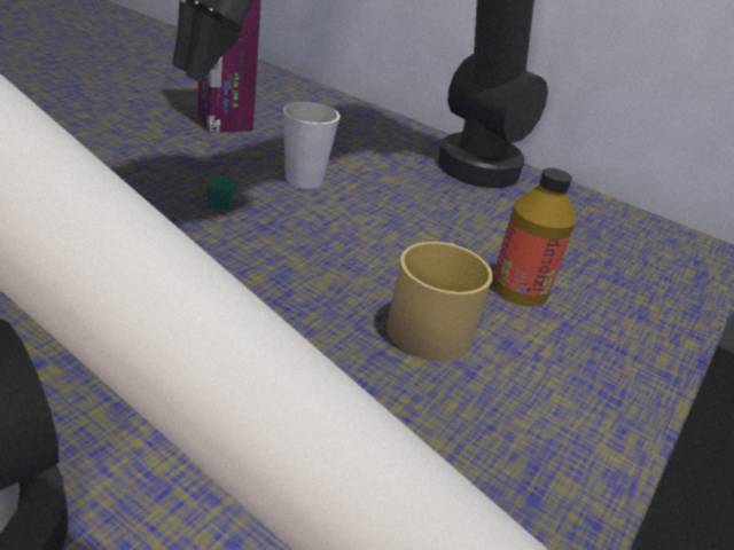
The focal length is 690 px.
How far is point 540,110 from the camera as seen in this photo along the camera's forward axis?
37.88 inches

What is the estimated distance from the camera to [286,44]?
128.7 centimetres

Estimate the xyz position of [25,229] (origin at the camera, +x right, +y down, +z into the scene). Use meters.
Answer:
(-0.137, -0.018, 0.276)

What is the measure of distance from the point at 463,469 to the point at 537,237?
0.264 meters

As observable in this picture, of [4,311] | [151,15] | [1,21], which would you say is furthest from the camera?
[151,15]

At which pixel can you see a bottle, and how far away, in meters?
(535, 241), 0.699 meters

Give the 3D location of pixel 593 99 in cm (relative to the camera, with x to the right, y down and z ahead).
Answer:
(33.0, -25.7, 100.5)

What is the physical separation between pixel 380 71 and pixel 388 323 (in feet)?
2.165

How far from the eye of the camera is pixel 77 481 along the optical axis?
0.478 meters

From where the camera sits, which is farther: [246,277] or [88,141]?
[88,141]

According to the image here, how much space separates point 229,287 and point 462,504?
0.436 ft

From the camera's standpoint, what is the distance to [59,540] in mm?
423

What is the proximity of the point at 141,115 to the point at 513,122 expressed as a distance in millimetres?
532

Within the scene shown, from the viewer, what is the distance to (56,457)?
385mm

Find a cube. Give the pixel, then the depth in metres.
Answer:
[220,194], 0.805 metres

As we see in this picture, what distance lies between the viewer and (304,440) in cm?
27.0

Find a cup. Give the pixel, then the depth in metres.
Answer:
[307,142], 0.849 metres

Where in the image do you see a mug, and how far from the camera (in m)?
(434, 311), 0.612 m

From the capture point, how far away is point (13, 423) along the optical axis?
0.357 meters

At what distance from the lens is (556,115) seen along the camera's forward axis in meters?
1.046

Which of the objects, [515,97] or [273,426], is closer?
[273,426]
